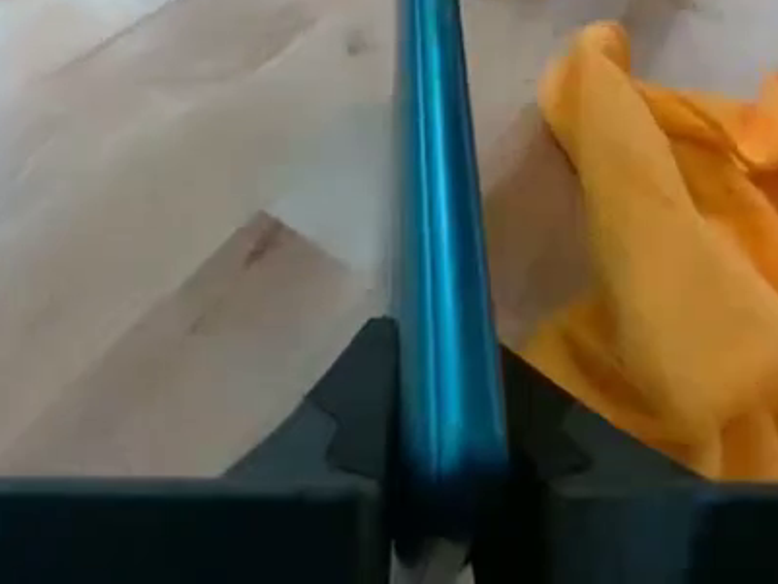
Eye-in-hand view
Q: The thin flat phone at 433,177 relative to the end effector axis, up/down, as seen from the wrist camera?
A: It's 3.5 cm up.
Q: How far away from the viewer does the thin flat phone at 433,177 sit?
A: Somewhere near 8.3 cm.
